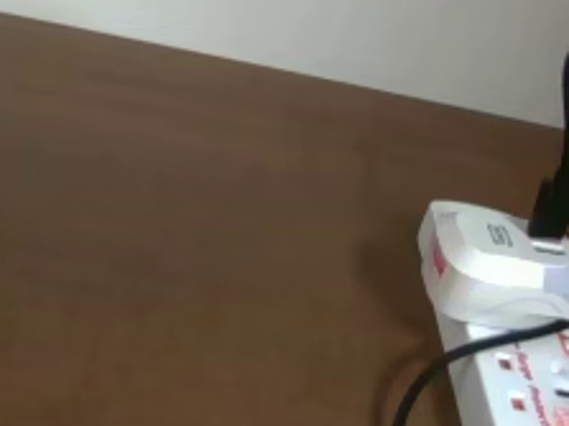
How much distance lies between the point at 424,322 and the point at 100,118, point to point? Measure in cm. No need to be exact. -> About 23 cm
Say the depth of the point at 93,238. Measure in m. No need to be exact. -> About 0.40 m
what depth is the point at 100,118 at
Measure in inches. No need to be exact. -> About 20 in
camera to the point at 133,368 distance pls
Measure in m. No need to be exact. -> About 0.34 m
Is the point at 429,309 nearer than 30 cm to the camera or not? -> No
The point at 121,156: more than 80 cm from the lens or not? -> No
